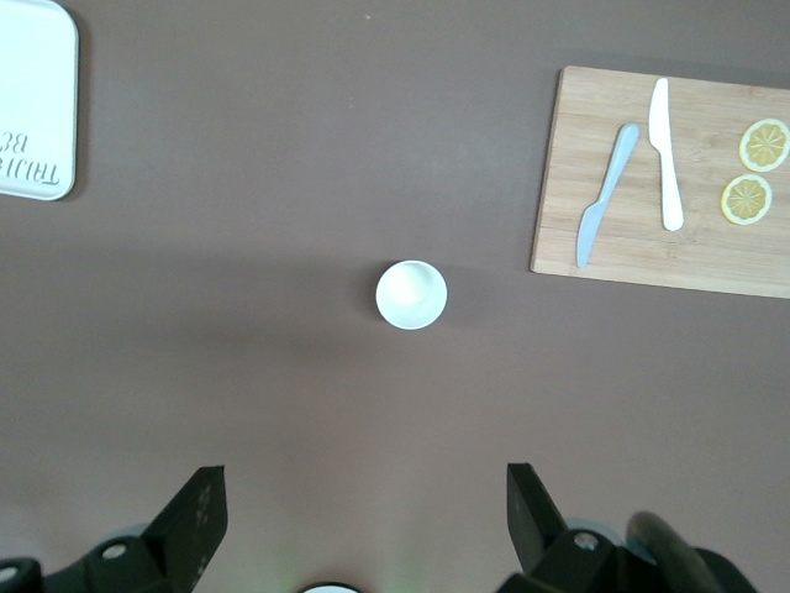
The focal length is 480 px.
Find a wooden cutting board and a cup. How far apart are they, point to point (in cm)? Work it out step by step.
Wooden cutting board: pixel (714, 253), depth ≈ 58.8 cm
Cup: pixel (412, 289), depth ≈ 53.1 cm
Offset across the image ≈ 37.9 cm
Depth offset = 58.8 - 53.1 = 5.7 cm
Total distance = √(offset across the image² + depth offset²) = √(37.9² + 5.7²) = 38.3 cm
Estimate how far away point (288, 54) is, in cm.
55.2
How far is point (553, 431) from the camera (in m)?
0.640
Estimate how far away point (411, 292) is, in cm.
53.1
